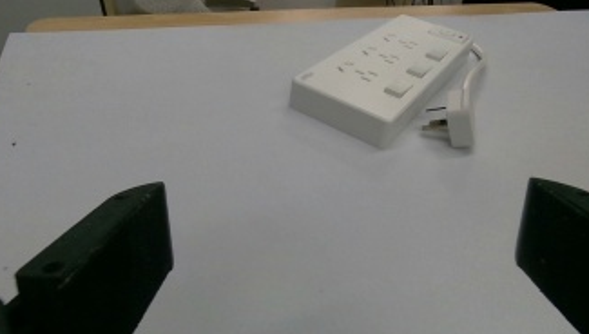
Distance from camera to the surface at (231, 60) minus distance to the power strip at (383, 77): what is it?
a: 2.6 centimeters b: 5.5 centimeters
Answer: b
How much distance separates the camera from the surface at (466, 206)?
a: 13.5 centimeters b: 47.0 centimeters c: 25.1 centimeters
Answer: c
Along the viewing direction, how far away is the surface at (171, 287)?
a: 8.5 centimeters b: 19.0 centimeters c: 5.6 centimeters d: 12.7 centimeters
Answer: b
What distance separates the surface at (424, 133) from the camera?
a: 67.0 centimeters b: 31.0 centimeters
Answer: b
What's the length of the vector from the power strip at (383, 77) to the surface at (424, 133)?
a: 11.1 centimeters b: 3.0 centimeters c: 21.5 centimeters d: 5.7 centimeters
Answer: d
how far away is the surface at (15, 51) from the camera in this shot
a: 52.5 centimeters b: 35.5 centimeters
Answer: b
Could you work out the distance between the surface at (348, 280) and the surface at (231, 60)?
a: 25.3 centimeters b: 12.7 centimeters
Answer: a
depth of the surface at (348, 280)
a: 10.5 centimeters b: 20.1 centimeters
Answer: b
